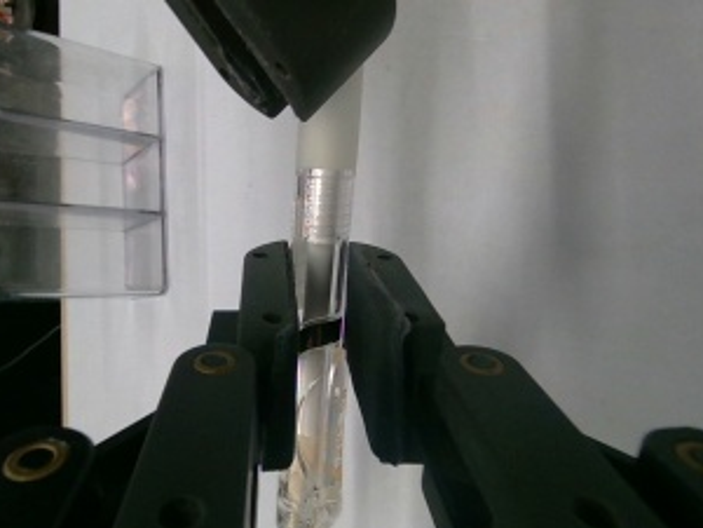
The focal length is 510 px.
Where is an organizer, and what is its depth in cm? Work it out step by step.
Pixel: (50, 217)
Edges: (50, 36), (50, 296)
Span in the image = 296 − 36 = 260 px
Real span ≈ 12.3 cm
Distance from the camera = focal length × real span ÷ span in the image = 510 × 12.3 ÷ 260 = 24.1 cm
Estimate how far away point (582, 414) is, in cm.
11.3
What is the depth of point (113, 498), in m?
0.066
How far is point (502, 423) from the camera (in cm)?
6.1
